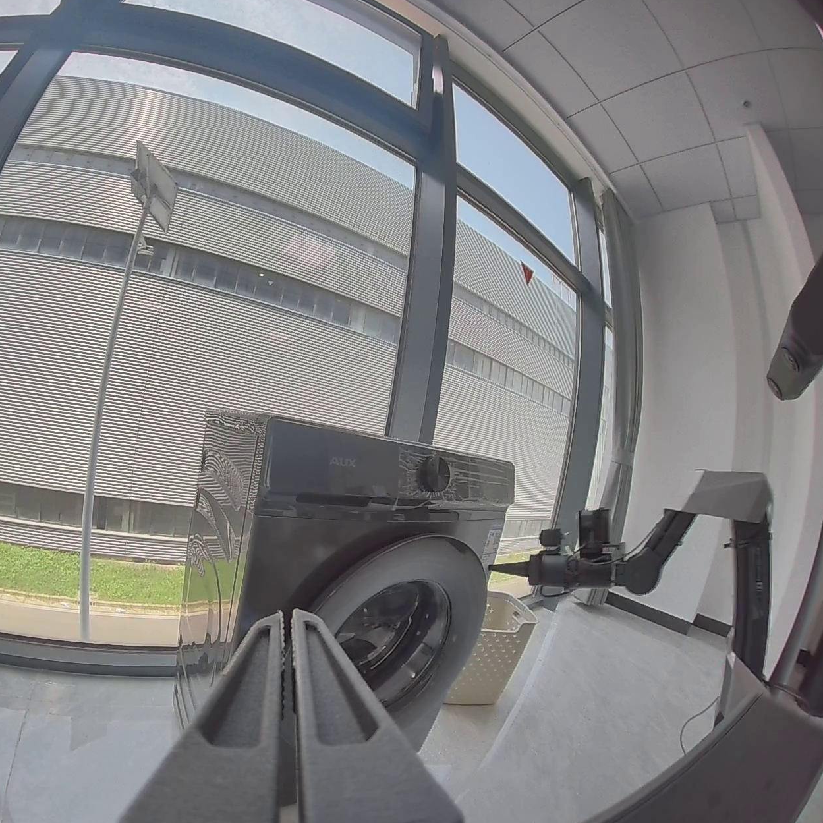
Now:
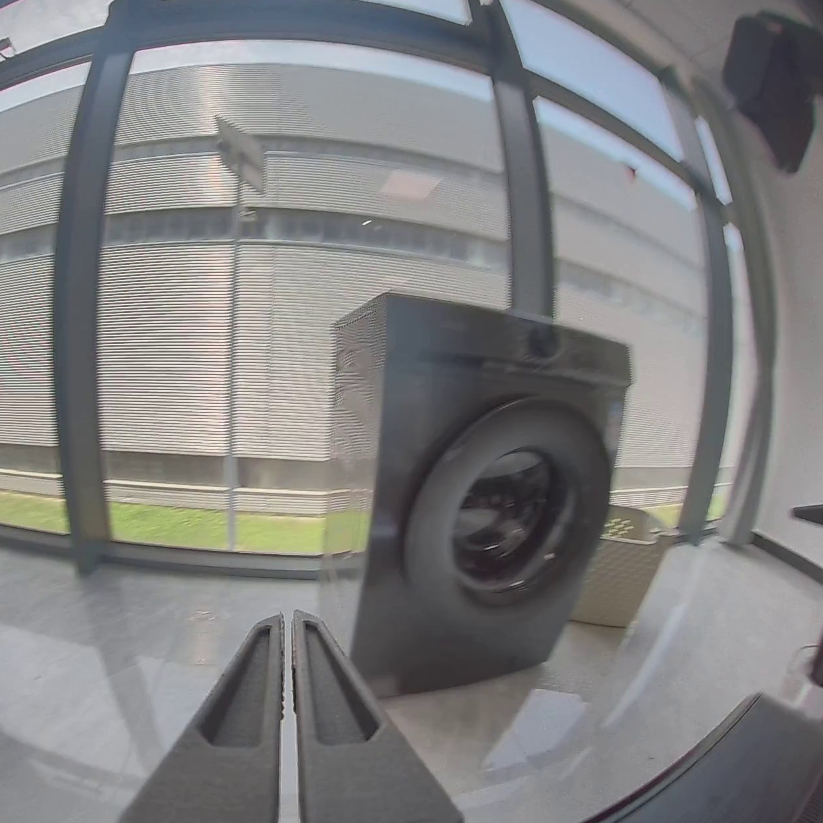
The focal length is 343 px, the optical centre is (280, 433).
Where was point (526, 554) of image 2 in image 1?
[390, 669]
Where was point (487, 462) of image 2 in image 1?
[363, 599]
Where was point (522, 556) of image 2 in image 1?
[387, 670]
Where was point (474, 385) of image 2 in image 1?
[356, 525]
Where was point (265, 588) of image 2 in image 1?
[118, 688]
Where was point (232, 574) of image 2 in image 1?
[80, 669]
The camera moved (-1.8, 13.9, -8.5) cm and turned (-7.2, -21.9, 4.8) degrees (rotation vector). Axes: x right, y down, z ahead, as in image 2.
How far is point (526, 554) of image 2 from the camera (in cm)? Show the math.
In image 1: (390, 669)
Lens distortion: too large to triangulate
Depth: about 63.3 cm
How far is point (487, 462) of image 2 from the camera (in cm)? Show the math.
In image 1: (363, 599)
Lens distortion: too large to triangulate
Depth: about 54.7 cm
